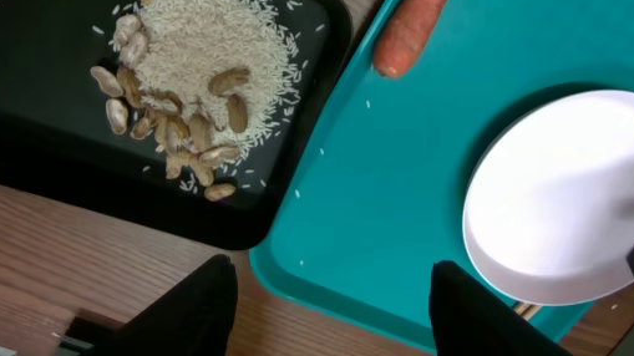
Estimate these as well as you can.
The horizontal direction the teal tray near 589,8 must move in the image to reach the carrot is left.
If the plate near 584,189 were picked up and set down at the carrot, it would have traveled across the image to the left.
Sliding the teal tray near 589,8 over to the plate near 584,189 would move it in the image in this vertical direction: down.
